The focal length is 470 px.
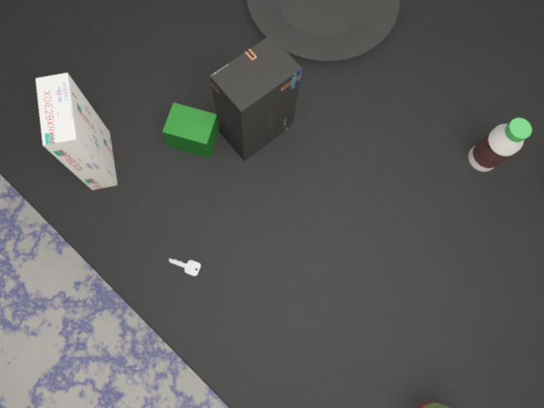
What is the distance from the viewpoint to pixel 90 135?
600mm

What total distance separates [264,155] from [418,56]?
31.1cm

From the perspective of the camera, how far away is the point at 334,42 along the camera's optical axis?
2.509 ft

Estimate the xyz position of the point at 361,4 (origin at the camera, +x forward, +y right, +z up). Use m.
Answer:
(0.793, 0.152, 0.337)

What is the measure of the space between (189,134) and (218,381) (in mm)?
339

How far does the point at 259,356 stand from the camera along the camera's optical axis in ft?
2.09

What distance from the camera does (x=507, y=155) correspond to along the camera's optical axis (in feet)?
2.16

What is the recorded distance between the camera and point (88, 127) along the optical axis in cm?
60.0

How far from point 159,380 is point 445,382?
898 mm

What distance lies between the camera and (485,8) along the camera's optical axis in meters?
0.80

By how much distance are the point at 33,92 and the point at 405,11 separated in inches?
24.45

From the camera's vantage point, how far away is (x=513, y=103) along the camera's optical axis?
756mm

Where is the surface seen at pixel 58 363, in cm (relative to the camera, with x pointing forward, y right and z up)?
(130.5, -59.2, -44.2)

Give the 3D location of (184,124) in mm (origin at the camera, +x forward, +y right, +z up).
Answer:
(666, -124, 112)

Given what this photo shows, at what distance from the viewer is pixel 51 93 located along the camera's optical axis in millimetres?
547

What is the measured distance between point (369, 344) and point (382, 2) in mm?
554

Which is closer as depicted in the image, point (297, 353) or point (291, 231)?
point (297, 353)

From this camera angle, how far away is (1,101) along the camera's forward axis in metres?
0.72

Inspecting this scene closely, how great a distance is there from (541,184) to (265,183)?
425 mm
